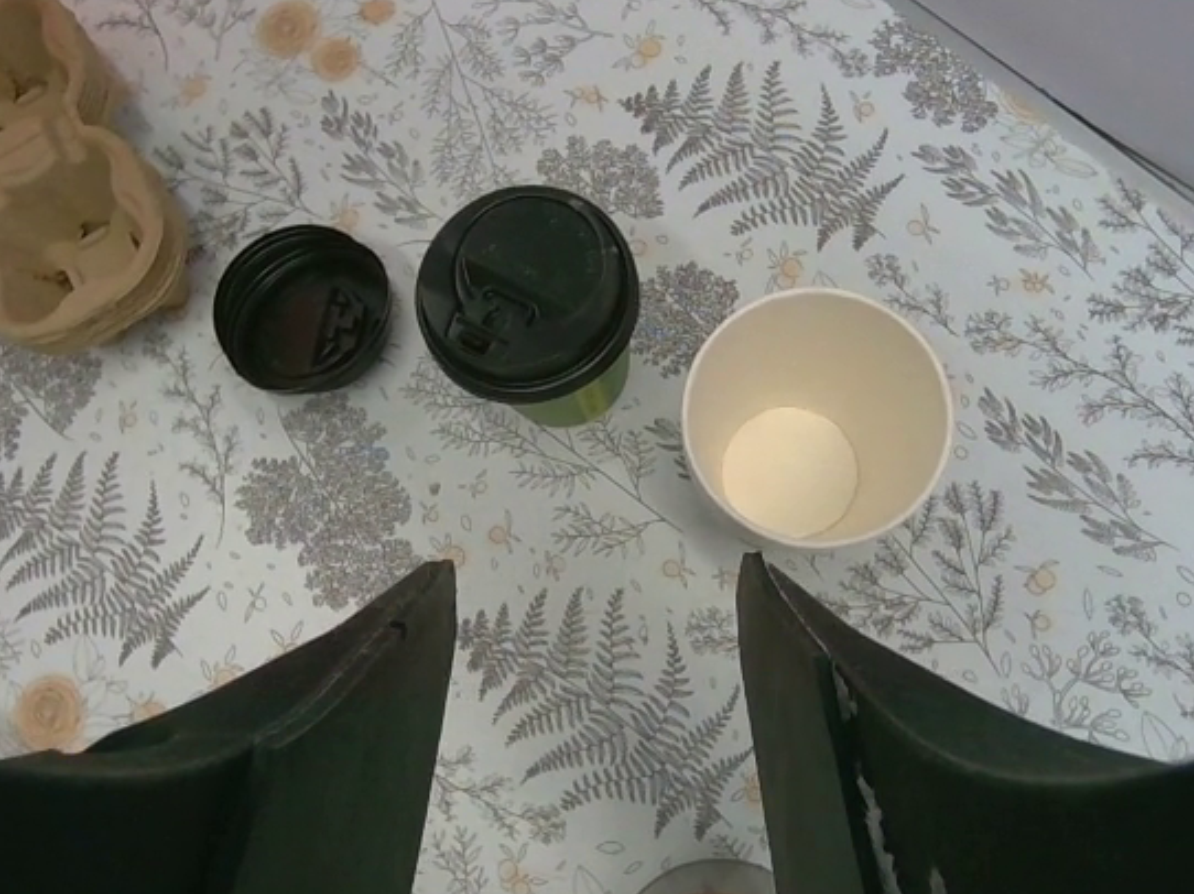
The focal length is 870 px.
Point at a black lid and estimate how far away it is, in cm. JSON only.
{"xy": [527, 282], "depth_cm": 33.5}
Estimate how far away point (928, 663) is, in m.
0.399
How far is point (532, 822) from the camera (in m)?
0.405
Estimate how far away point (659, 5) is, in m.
0.491
